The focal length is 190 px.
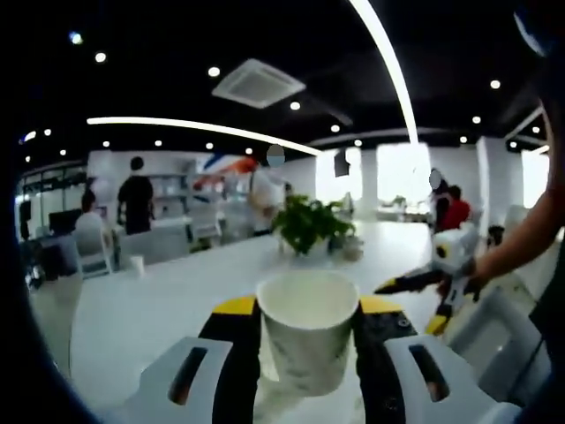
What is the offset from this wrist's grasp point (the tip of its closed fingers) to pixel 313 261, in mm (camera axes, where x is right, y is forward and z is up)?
(66, 739, -156)

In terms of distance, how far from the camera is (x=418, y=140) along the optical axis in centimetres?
406.7

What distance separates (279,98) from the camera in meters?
2.228

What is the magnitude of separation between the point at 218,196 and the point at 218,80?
151.45 inches

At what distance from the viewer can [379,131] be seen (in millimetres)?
3947

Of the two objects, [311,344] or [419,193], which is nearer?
[311,344]

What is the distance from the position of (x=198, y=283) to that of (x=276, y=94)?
94.25 inches

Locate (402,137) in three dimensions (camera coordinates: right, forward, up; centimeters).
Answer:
(283.9, 435.8, 221.5)

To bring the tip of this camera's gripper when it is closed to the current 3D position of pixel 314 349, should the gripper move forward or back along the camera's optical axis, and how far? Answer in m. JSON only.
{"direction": "back", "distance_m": 0.044}

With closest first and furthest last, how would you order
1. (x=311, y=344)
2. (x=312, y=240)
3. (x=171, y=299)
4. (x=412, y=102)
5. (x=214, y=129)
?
(x=311, y=344), (x=171, y=299), (x=312, y=240), (x=412, y=102), (x=214, y=129)

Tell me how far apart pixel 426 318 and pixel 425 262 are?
43.5 centimetres

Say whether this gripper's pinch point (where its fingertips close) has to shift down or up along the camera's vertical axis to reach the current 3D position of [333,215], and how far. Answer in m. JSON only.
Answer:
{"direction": "up", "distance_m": 0.058}

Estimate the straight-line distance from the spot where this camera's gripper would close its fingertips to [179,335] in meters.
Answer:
0.423

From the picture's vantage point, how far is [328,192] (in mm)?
5830

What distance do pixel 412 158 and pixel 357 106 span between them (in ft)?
7.532

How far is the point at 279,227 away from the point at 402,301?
0.617 meters

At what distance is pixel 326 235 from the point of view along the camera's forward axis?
0.822 metres

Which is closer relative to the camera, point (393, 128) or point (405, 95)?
point (405, 95)

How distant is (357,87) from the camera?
242.0 cm

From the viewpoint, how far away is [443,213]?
261.8 centimetres

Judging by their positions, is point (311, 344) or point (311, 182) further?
point (311, 182)

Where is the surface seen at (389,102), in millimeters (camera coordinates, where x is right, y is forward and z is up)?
(1685, 2769, 2162)

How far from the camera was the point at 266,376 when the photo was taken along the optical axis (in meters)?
0.236

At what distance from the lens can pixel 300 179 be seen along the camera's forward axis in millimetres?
6440

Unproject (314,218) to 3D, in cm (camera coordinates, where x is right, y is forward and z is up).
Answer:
(6.0, 78.6, -0.7)

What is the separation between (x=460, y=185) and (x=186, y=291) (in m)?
5.435

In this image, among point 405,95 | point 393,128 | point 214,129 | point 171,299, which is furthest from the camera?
point 393,128
